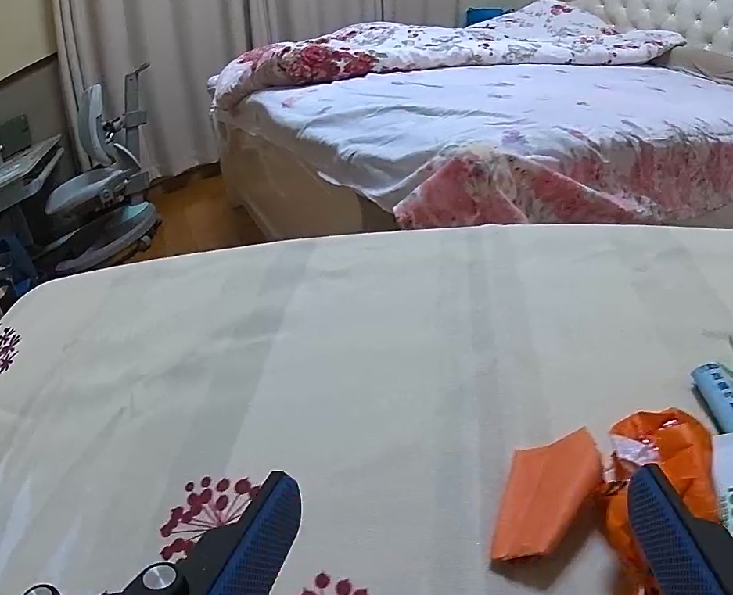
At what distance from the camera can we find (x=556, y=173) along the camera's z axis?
1.756 ft

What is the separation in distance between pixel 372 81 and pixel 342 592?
1.13 m

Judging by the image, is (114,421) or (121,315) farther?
(121,315)

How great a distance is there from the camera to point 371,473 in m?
0.19

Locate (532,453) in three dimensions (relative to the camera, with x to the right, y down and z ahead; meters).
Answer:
(0.065, 0.062, 0.175)

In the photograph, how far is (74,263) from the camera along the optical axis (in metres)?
1.87

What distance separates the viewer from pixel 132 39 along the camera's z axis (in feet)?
6.78

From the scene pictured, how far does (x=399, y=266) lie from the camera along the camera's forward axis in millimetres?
329

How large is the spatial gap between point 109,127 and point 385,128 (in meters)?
1.69

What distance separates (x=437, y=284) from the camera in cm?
30.3

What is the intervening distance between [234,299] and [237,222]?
1.84 meters

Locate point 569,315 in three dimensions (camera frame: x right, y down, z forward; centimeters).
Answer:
(11.6, 0.9, 26.0)

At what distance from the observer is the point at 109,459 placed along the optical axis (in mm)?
219

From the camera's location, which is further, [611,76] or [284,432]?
[611,76]

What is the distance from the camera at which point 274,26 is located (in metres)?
2.35

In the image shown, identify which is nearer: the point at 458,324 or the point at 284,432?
the point at 284,432

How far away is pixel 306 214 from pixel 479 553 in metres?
1.02
